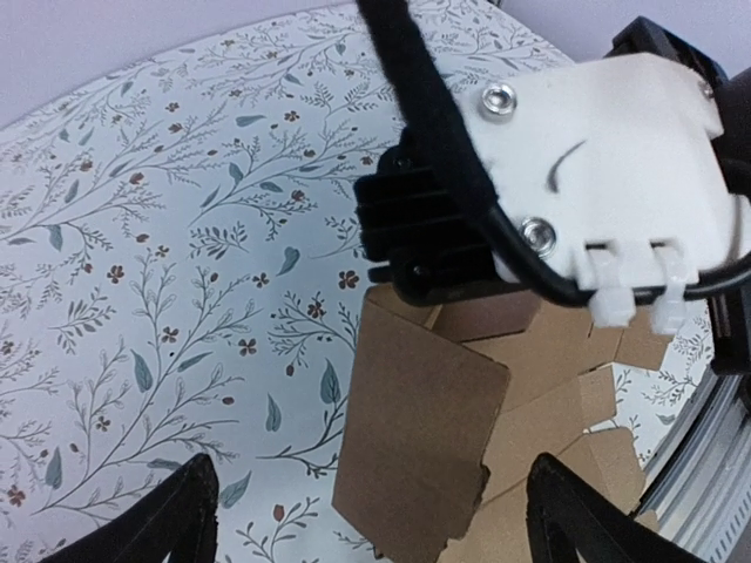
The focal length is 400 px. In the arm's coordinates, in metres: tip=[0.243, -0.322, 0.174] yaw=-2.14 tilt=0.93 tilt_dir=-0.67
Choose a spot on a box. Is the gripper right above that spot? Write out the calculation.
Box: pixel (471, 387)
Where the gripper would land: (359, 480)
Gap right in the picture ≈ 0.021 m
Gap up in the picture ≈ 0.022 m
Picture right, in the arm's axes = (cos(yaw), sin(yaw)) = (cos(-2.14), sin(-2.14)) = (-0.539, -0.842)
Picture up, in the arm's axes = (-sin(yaw), cos(yaw)) = (0.842, -0.539)
Move = gap right · picture right + gap up · picture up = 0.021 · (-0.539, -0.842) + 0.022 · (0.842, -0.539) = (0.007, -0.030) m
New position = tip + move = (0.243, -0.322) + (0.007, -0.030) = (0.250, -0.352) m
Distance to move = √(0.007² + (-0.030)²) = 0.031 m
Lined up (within 0.02 m)? 0.031 ≥ 0.02, so no
